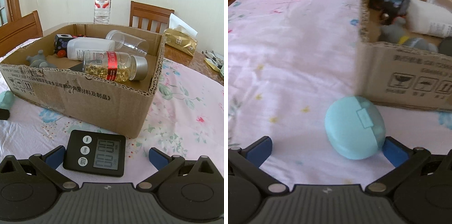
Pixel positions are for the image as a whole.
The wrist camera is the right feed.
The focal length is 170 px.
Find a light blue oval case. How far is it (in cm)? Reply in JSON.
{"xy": [355, 128], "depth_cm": 12.9}
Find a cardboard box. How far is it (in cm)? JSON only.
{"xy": [431, 86], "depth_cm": 13.1}
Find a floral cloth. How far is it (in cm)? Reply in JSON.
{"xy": [260, 58], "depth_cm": 20.5}
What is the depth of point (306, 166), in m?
0.139
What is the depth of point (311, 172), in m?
0.136
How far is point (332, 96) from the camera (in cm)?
17.7
